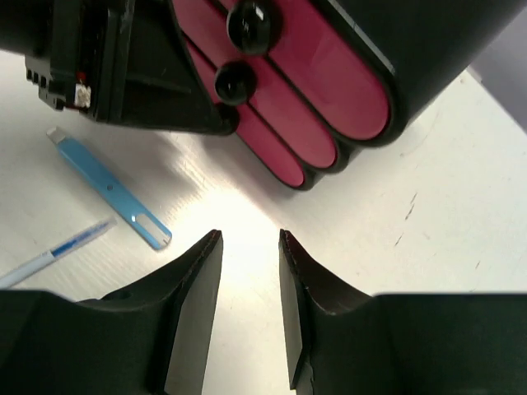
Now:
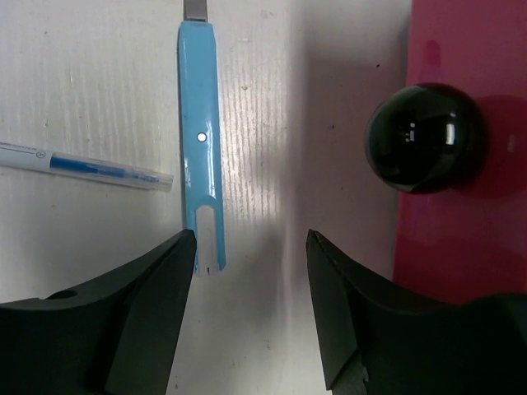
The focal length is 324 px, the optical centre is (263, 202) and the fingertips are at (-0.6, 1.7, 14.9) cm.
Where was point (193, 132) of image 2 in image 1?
[104, 188]
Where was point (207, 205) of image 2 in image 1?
[139, 214]
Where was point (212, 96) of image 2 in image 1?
[99, 167]
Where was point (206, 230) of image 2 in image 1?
[148, 224]
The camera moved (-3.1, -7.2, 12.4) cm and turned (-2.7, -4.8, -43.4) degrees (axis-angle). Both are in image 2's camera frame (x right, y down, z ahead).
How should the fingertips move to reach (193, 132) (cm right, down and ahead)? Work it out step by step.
Match in image 1: (104, 188)
Lens distortion: small
Corrected for the turn = (104, 188) rotated by (2.7, 4.8, 43.4) degrees = (189, 81)
Disparity in y = 81 - 132 = -51 px
Pixels from centre = 81 - 202 = -121 px
Depth = (focal length * move down - pixels from centre * move ahead) / disparity = (324 * (-7.2) - (-121) * 12.4) / (-51) = (-2332.8 - (-1500.4)) / (-51) = -832.4 / (-51) = 16.3 cm
Right of the camera = (x - centre x) * depth / focal length = (193 - 263) * 16.3 / 324 = -3.5 cm
Down from the camera = (y - centre y) * depth / focal length = (132 - 202) * 16.3 / 324 = -3.5 cm
From the fingertips = (right, down, depth) - fingertips = (-3.5, -3.5, 16.3) - (-0.6, 1.7, 14.9) = (-2.9, -5.2, 1.4) cm
Between the fingers? no
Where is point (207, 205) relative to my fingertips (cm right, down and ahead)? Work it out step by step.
Match in image 1: (139, 214)
Lens distortion: small
Corrected for the turn = (139, 214) rotated by (2.7, 4.8, 43.4) degrees = (197, 123)
Disparity in y = 123 - 205 = -82 px
Pixels from centre = 123 - 202 = -79 px
Depth = (focal length * move down - pixels from centre * move ahead) / disparity = (324 * (-7.2) - (-79) * 12.4) / (-82) = (-2332.8 - (-979.6)) / (-82) = -1353.2 / (-82) = 16.5 cm
Right of the camera = (x - centre x) * depth / focal length = (207 - 263) * 16.5 / 324 = -2.9 cm
Down from the camera = (y - centre y) * depth / focal length = (205 - 202) * 16.5 / 324 = 0.2 cm
From the fingertips = (right, down, depth) - fingertips = (-2.9, 0.2, 16.5) - (-0.6, 1.7, 14.9) = (-2.3, -1.5, 1.6) cm
Between the fingers? no
